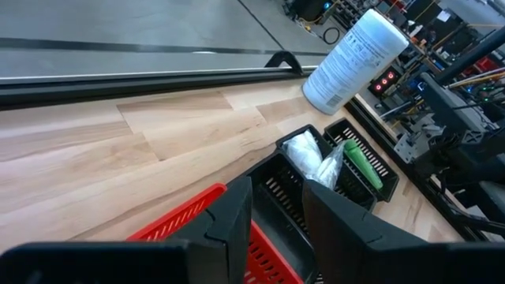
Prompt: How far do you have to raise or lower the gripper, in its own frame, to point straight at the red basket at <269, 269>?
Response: 12.2 centimeters down.

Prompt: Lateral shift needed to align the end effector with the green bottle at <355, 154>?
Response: 16.6 centimeters to the right.

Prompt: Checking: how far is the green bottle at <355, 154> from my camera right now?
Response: About 45.1 centimeters.

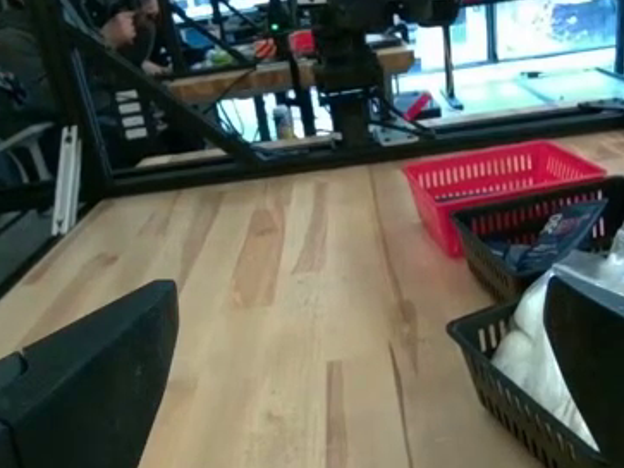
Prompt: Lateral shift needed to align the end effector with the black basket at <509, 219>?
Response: 14.0 centimeters to the right.

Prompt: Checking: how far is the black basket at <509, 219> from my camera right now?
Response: About 45.8 centimeters.

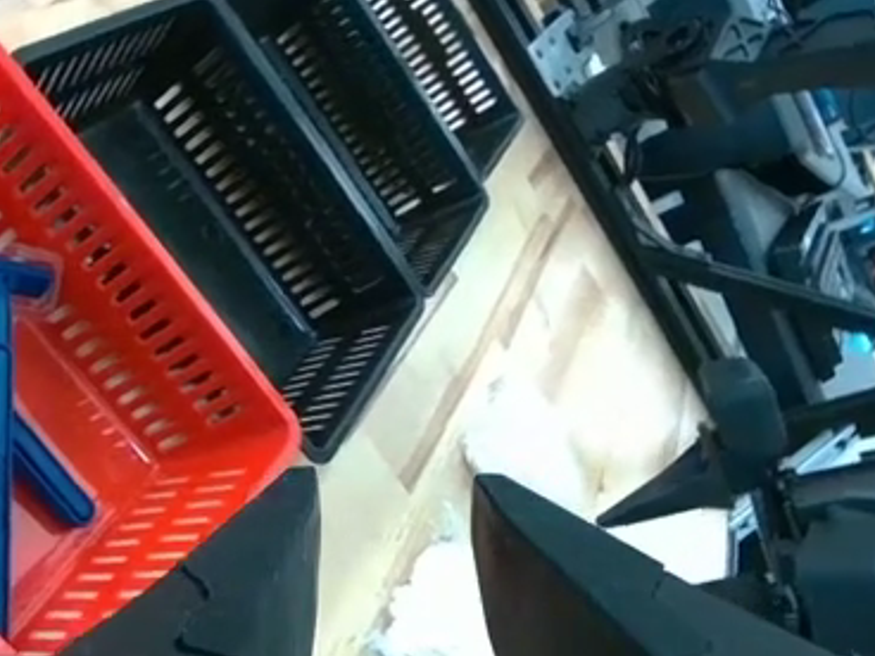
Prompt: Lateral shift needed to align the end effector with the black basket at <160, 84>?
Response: 7.9 centimeters to the left.

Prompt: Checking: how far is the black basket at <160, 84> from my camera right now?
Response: About 31.2 centimeters.

